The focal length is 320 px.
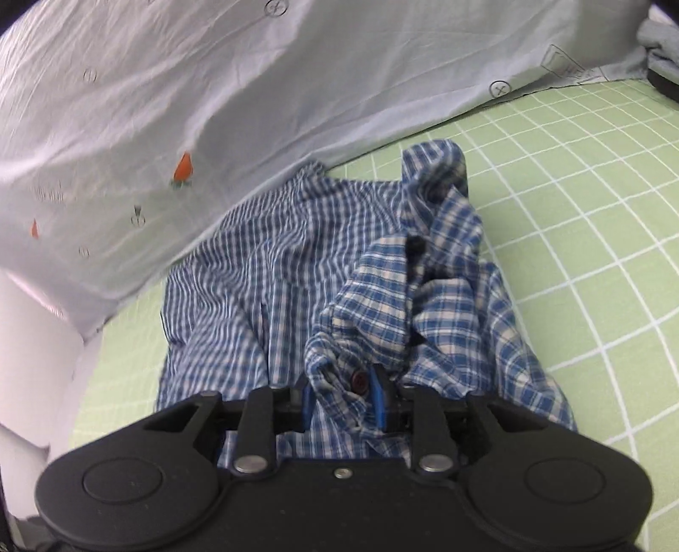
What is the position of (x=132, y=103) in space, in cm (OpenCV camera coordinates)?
(-29.9, -26.6, 30.5)

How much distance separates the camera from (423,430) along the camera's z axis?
6.9 cm

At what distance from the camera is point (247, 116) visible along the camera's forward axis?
353 mm

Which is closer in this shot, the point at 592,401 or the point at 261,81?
the point at 592,401

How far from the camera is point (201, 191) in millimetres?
430

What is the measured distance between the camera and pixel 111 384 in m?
0.40

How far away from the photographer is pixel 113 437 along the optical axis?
52 mm

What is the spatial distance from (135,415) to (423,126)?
50.0cm

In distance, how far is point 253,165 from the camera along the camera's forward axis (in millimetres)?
412

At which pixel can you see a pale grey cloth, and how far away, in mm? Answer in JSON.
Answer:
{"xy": [255, 85], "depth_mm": 321}

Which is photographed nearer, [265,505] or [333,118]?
[265,505]

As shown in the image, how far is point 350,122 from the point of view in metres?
0.37

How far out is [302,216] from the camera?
320 mm

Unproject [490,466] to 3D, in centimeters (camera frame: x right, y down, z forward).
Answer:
(2.8, 3.4, 5.1)

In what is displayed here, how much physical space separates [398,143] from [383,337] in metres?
0.30

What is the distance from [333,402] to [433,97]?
1.209 ft

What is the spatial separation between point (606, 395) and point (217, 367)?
0.821 feet

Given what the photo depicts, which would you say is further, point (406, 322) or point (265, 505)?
point (406, 322)
